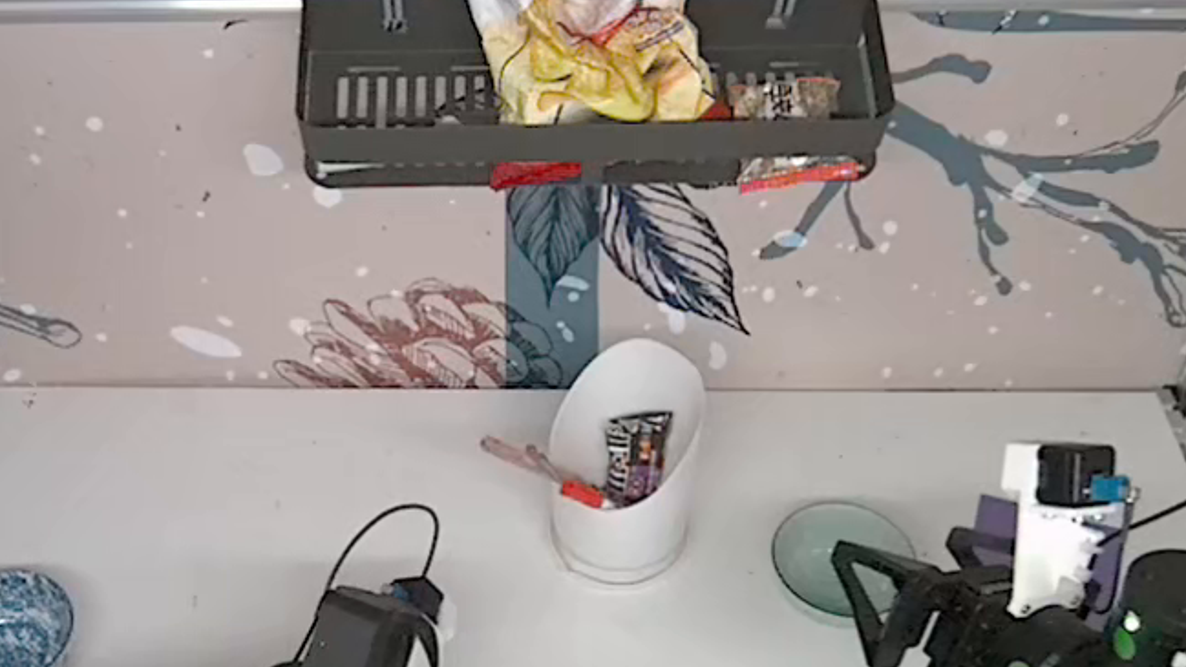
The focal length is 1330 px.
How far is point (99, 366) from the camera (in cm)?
124.8
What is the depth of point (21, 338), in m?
1.228
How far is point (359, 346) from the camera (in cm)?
124.6
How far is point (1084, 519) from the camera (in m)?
0.681
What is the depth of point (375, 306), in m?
1.219
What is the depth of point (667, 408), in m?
1.065
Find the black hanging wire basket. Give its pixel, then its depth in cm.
(393, 84), 96.1 cm
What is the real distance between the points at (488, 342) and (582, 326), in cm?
8.9
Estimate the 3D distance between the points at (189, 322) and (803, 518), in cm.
58.0
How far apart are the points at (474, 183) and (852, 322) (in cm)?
47.0
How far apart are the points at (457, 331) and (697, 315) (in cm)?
22.3
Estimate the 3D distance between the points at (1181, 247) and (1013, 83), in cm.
26.3
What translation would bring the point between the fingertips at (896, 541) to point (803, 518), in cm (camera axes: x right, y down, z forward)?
0.8, -1.3, 28.2
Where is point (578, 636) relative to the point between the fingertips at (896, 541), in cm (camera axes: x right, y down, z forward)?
-17.4, 8.4, 28.7
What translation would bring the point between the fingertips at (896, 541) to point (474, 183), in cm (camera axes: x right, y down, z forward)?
-25.5, -24.6, 12.6
